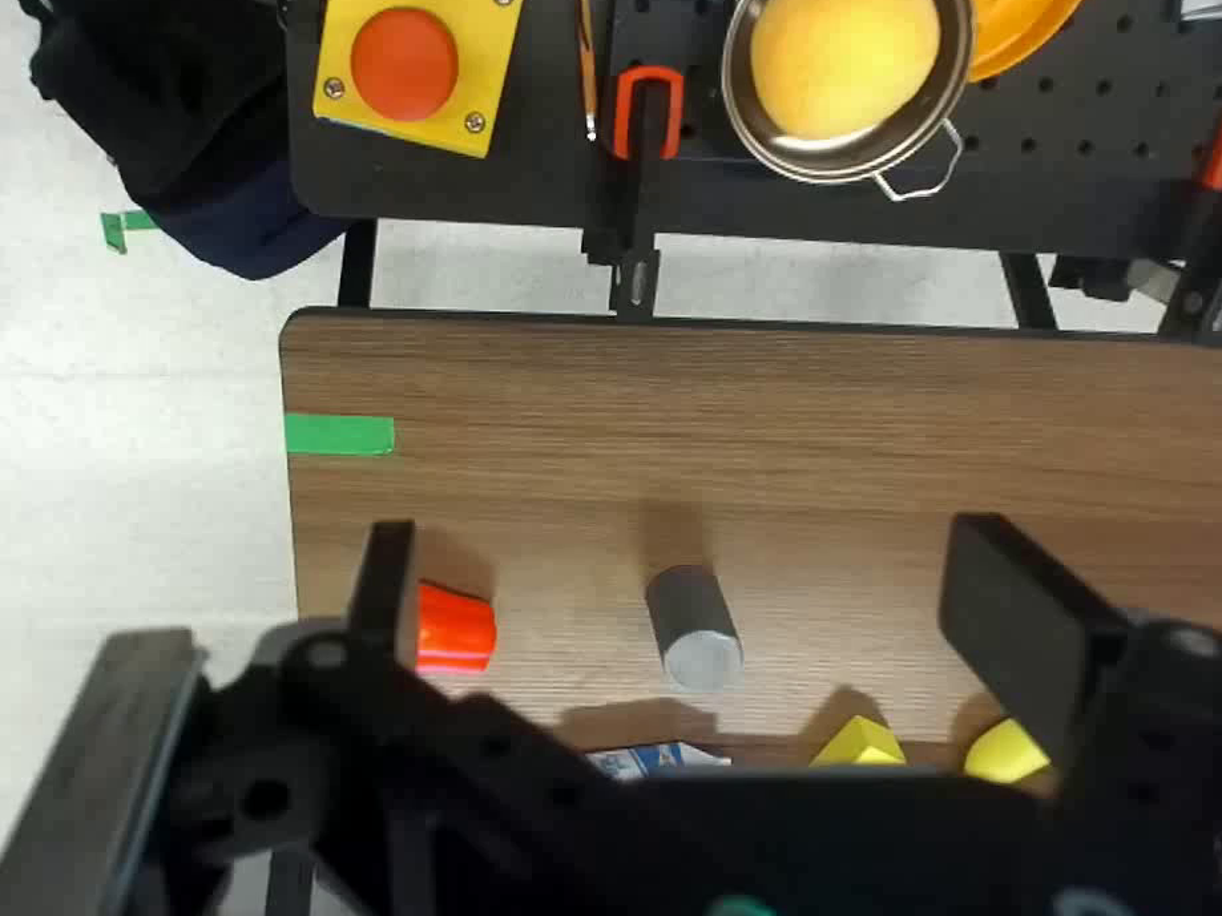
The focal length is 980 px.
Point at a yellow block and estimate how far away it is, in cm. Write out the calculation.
Position in the image: (484, 31)
Edge pixels: (324, 24), (507, 65)
Apparent size = √((507 - 324)² + (65 - 24)²) = 188 px
True size ≈ 8.7 cm
Depth = focal length · true size / apparent size = 980 · 8.7 / 188 = 45.4 cm
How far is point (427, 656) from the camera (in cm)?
57.3
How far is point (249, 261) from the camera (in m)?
1.00
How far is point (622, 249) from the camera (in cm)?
49.6
